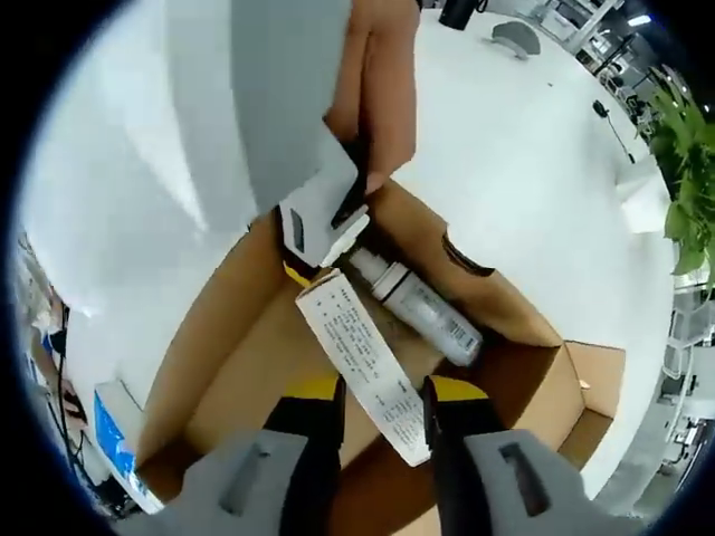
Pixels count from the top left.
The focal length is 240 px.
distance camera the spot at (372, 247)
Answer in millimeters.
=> about 165 millimeters
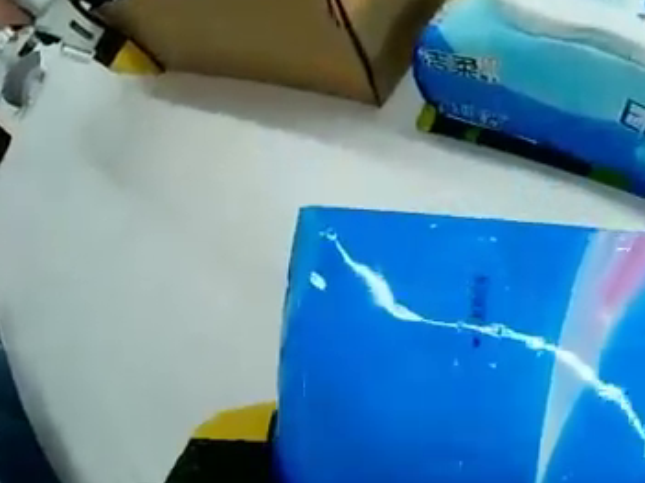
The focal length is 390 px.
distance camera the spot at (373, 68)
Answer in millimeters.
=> about 160 millimeters
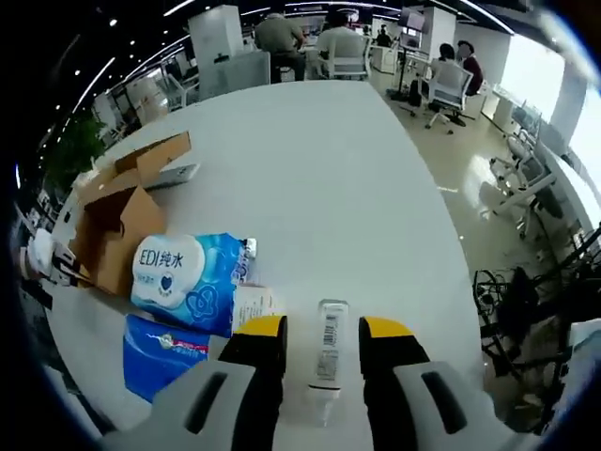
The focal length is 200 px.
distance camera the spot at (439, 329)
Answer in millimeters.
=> about 170 millimeters
